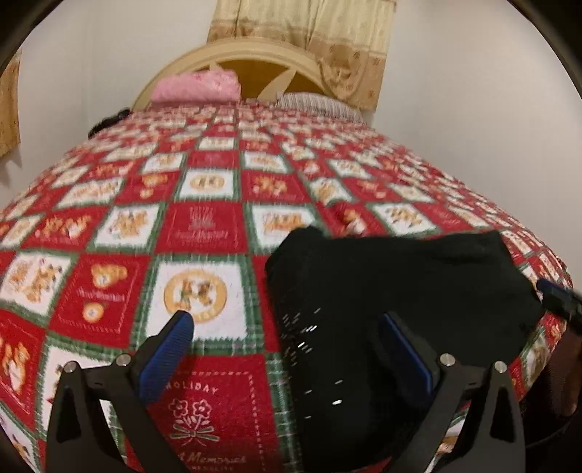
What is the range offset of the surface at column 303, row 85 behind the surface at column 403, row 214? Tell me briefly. It's 1.084 m deeper.
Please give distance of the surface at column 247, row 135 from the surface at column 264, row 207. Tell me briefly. They're about 0.376 m apart.
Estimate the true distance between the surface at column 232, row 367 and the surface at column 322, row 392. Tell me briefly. About 0.059 m apart.
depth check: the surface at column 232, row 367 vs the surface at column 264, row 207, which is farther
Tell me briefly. Looks like the surface at column 264, row 207.
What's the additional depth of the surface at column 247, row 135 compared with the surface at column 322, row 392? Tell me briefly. That's about 0.441 m.
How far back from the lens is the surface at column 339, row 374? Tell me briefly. 0.106 m from the camera.
